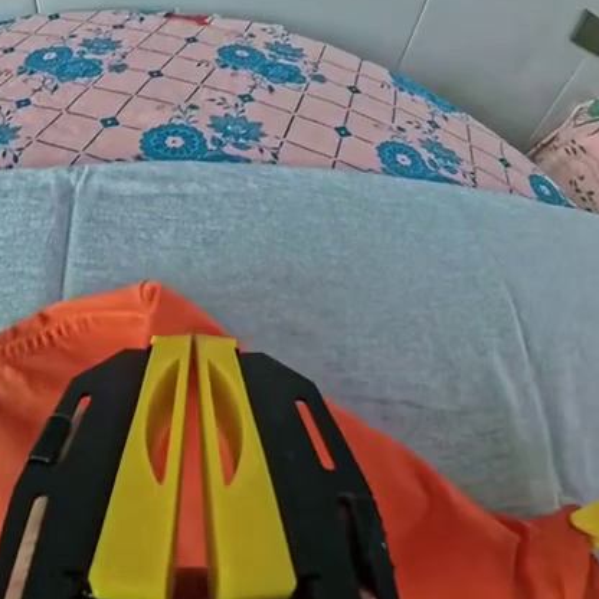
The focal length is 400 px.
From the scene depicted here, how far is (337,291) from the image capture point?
0.831ft

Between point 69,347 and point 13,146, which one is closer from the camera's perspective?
point 69,347

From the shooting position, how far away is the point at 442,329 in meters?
0.265

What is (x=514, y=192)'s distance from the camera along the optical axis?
395 mm

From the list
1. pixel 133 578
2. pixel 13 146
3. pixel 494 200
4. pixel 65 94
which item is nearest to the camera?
pixel 133 578

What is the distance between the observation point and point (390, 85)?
1.426 feet

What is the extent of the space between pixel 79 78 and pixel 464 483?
1.438 ft

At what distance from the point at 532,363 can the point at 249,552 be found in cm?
28.1

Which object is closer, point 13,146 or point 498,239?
point 13,146

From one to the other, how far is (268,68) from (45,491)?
0.426 metres

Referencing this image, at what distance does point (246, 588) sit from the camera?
56 mm

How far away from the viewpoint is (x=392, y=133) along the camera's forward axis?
1.237 ft

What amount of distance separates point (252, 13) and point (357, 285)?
0.478 m

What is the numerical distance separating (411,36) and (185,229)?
0.644 m

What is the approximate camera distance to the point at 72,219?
0.736 ft

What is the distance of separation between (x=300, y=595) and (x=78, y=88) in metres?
0.395

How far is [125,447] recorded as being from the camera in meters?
0.074

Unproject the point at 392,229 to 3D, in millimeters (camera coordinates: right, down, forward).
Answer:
(68, -50, 297)

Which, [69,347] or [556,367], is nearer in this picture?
[69,347]

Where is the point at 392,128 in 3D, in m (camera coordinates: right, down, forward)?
(0.095, -0.164, 0.383)

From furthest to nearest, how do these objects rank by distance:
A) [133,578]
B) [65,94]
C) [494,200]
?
1. [494,200]
2. [65,94]
3. [133,578]

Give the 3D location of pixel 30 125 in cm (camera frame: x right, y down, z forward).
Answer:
(-20.7, -15.0, 26.6)

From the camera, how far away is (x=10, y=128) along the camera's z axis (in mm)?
259
